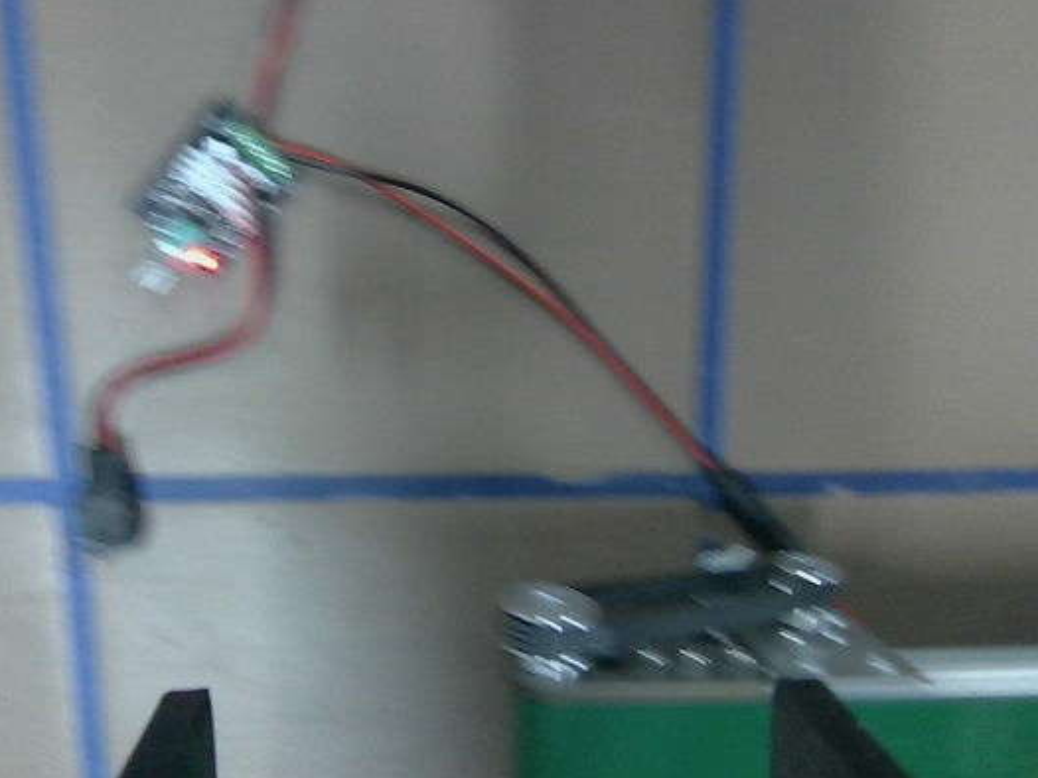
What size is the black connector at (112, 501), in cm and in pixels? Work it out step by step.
Actual size ≈ 3.5 cm
Endpoints: (110, 549), (116, 450)
Size in pixels = sqrt((116 - 110)^2 + (549 - 450)^2) = 99 px
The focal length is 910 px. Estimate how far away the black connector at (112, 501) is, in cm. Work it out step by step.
Distance from the camera = focal length * actual size / size in pixels = 910 * 3.5 / 99 = 32.2 cm
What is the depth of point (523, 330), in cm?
33.6
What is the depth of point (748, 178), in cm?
33.4
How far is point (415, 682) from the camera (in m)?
0.358
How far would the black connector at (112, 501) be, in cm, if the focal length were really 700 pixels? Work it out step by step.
Distance from the camera = focal length * actual size / size in pixels = 700 * 3.5 / 99 = 24.7 cm
